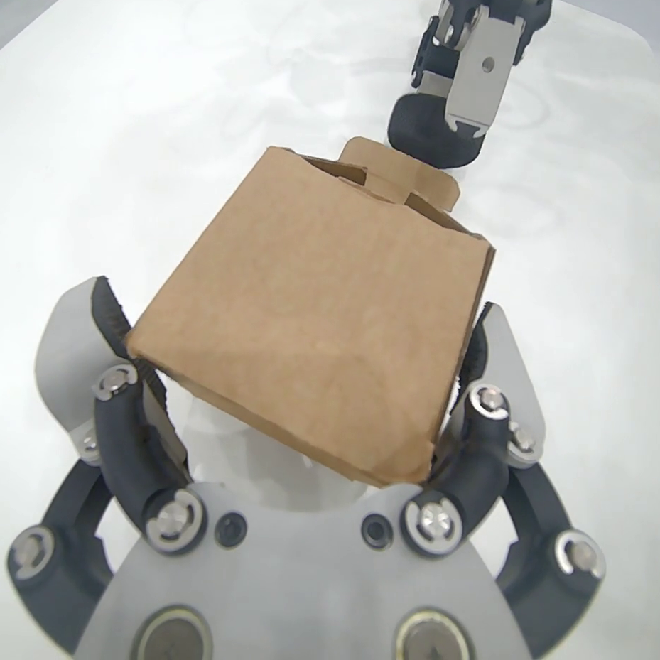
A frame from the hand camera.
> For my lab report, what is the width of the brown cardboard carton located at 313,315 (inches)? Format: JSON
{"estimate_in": 3.2}
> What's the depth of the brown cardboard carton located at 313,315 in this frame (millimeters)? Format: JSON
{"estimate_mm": 91}
